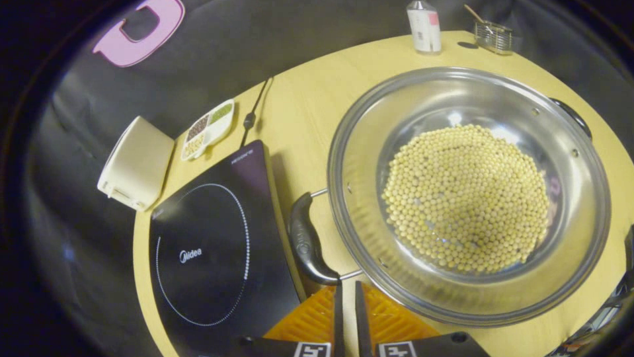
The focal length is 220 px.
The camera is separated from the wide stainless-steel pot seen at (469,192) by 17.6 cm.
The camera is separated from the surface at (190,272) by 20.0 cm.
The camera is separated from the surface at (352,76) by 36.4 cm.
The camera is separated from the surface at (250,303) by 16.0 cm.
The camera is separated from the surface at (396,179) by 21.6 cm.
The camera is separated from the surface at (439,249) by 16.2 cm.
